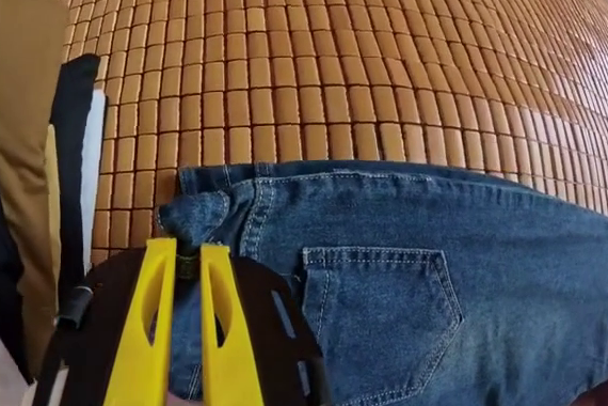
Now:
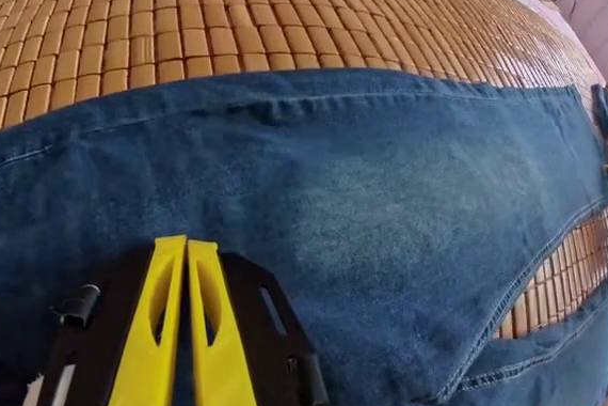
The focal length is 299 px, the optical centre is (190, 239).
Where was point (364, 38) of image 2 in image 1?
out of view
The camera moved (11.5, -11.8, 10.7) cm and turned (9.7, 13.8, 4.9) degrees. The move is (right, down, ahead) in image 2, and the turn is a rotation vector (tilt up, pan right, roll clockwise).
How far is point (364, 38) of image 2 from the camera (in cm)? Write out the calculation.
Same point in image 1: out of view, so can't triangulate
Depth by eye ≈ 24.3 cm
